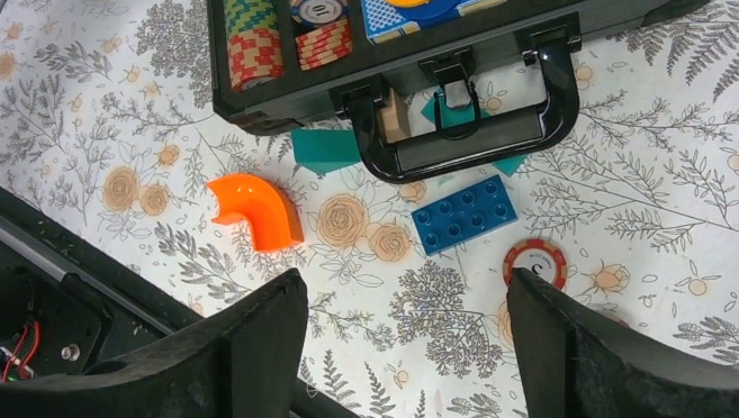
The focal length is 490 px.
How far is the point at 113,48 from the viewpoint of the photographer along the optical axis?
476 mm

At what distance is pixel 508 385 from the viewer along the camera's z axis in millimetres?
293

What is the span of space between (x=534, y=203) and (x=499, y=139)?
2.07 inches

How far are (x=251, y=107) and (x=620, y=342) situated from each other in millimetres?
297

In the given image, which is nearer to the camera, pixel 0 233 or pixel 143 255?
pixel 143 255

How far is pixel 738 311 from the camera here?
0.832 feet

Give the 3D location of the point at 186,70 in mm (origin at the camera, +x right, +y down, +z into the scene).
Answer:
(-158, -120, 437)

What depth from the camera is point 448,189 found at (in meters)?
0.329

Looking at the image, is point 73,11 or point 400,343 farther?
point 73,11

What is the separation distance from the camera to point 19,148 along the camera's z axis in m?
0.499

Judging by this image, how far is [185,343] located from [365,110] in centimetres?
24.1

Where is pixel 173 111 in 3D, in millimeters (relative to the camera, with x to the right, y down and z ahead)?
(-167, -83, 434)

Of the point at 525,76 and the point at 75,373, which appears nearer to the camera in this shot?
the point at 525,76

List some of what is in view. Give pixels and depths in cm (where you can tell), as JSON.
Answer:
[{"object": "loose red chip", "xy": [535, 263]}, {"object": "case handle", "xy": [468, 147], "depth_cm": 29.0}]

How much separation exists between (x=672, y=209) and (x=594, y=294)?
69 mm

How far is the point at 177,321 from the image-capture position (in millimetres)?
398

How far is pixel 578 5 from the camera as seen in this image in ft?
0.871

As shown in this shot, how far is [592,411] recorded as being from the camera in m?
0.078
